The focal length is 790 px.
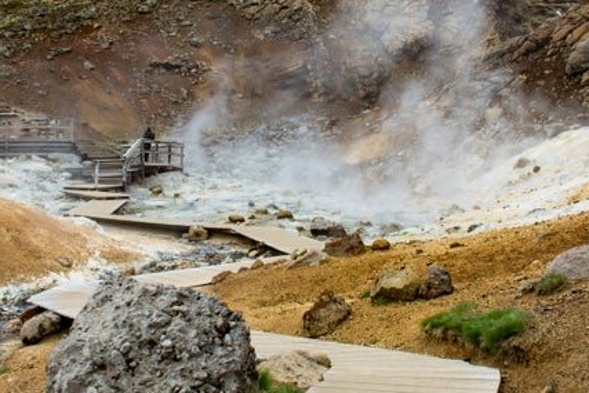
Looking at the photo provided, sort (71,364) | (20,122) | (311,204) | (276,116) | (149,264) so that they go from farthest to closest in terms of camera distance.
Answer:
1. (276,116)
2. (20,122)
3. (311,204)
4. (149,264)
5. (71,364)

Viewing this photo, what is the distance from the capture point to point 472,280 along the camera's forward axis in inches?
359

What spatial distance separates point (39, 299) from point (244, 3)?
1017 inches

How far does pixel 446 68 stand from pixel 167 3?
13632 mm

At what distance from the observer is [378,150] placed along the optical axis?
24.4 meters

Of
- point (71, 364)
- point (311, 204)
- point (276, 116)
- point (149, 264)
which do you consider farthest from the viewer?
point (276, 116)

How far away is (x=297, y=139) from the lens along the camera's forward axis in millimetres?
27495

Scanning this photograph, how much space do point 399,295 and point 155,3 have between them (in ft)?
94.5

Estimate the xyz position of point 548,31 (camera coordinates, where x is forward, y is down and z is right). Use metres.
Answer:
(24.48, -5.21, 7.97)

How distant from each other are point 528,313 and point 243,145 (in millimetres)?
21565

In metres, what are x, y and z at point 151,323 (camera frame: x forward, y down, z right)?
(5.28, 0.84, -0.96)

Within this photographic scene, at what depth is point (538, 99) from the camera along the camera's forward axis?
71.9 feet

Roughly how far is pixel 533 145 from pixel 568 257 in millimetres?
13233

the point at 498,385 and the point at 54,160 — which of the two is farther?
the point at 54,160

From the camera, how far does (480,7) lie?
32.0 metres

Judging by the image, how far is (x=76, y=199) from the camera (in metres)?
20.5

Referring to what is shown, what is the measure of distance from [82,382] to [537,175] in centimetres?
1462

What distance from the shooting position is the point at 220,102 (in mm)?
30213

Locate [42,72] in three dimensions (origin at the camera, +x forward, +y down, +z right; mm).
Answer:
(29866, -4792, -9730)

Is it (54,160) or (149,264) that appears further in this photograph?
(54,160)

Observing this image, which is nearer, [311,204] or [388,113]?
[311,204]

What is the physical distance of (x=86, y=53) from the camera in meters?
31.5

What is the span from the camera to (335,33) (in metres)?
32.9
